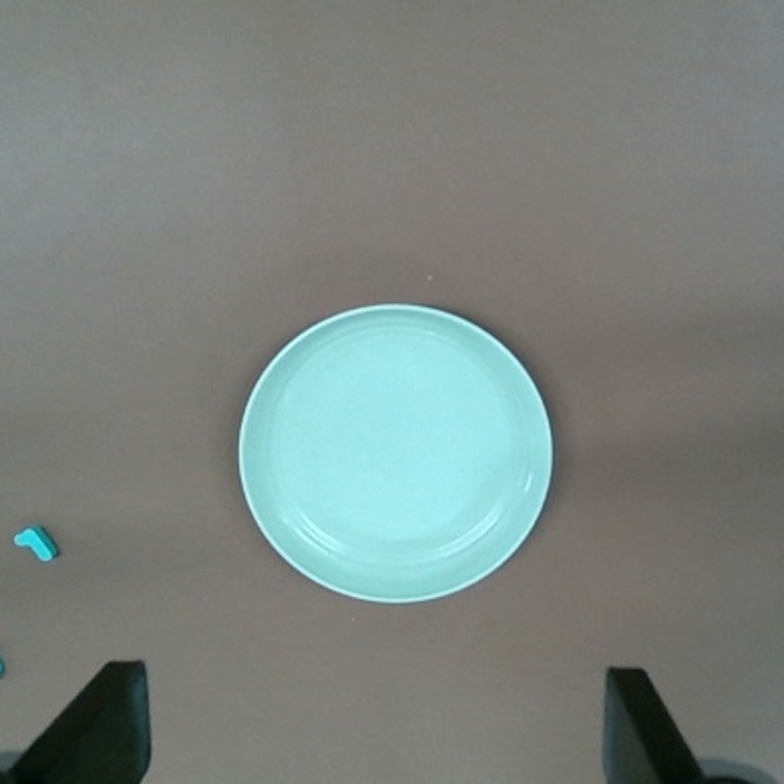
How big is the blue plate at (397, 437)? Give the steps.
Actual size ≈ 19.8 cm
Edges: (240, 453), (551, 453)
Size in the image = 551 − 240 = 311 px
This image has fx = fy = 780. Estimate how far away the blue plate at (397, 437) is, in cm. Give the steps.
Depth = focal length × actual size ÷ size in the image = 780 × 19.8 ÷ 311 = 49.7 cm
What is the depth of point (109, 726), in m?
0.131
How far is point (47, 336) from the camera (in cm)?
49.7
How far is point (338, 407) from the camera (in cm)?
50.5
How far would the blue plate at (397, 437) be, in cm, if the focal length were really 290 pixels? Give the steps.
Depth = focal length × actual size ÷ size in the image = 290 × 19.8 ÷ 311 = 18.5 cm
